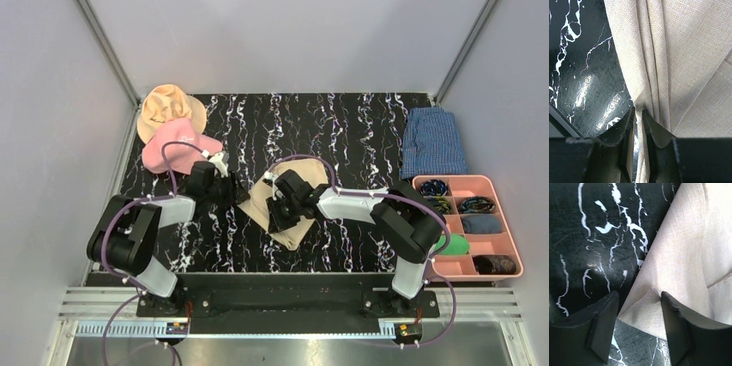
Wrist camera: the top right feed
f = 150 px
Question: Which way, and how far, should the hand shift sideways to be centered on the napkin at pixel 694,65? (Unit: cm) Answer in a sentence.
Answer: The lateral move that lines the hand up with the napkin at pixel 694,65 is 4.4cm right.

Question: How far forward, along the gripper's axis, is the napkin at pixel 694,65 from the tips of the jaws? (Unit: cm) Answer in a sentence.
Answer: The axial distance from the jaws to the napkin at pixel 694,65 is 0.8cm.

